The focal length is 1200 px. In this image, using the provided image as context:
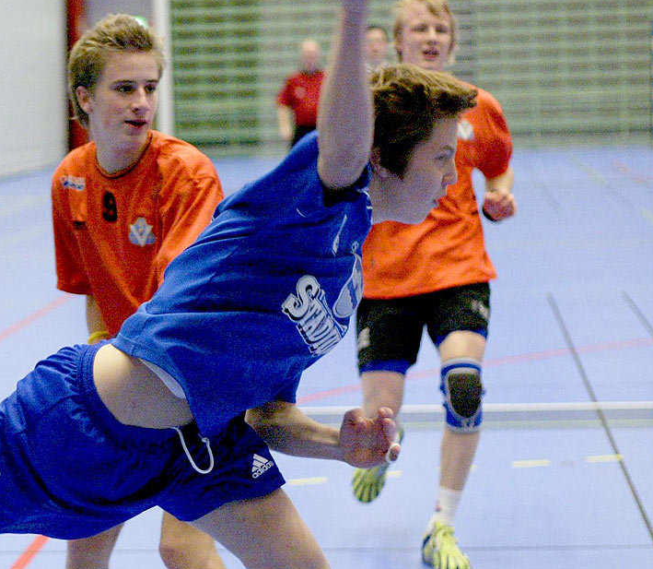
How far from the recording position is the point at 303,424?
233 centimetres

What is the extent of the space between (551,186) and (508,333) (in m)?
8.67

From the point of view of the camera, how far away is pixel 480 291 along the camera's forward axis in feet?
13.1

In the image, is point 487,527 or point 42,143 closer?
point 487,527

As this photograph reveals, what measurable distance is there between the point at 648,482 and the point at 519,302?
3.89 meters

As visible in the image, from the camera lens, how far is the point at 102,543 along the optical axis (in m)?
2.78

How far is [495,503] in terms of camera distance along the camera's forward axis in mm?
4403

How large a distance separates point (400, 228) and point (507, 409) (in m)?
1.81

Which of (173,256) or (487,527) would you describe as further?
(487,527)

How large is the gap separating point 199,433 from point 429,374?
438cm

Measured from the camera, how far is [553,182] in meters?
16.3

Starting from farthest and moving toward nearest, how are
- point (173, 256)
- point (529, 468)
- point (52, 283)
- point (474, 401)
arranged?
point (52, 283) > point (529, 468) > point (474, 401) > point (173, 256)

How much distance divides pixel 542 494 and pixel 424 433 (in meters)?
0.91

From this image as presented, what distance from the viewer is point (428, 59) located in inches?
159

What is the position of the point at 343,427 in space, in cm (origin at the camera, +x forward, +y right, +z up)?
(227, 3, -27)

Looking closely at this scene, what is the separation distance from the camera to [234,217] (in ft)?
6.83

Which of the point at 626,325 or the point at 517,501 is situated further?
the point at 626,325

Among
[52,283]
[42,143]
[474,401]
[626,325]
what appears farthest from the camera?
[42,143]

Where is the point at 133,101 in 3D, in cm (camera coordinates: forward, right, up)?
(271, -44, 42)

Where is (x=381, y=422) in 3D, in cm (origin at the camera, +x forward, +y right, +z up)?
(225, 10, -26)

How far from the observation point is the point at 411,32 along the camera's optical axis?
4.03 meters

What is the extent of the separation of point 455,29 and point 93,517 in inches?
97.4

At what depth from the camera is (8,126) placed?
20.2 meters
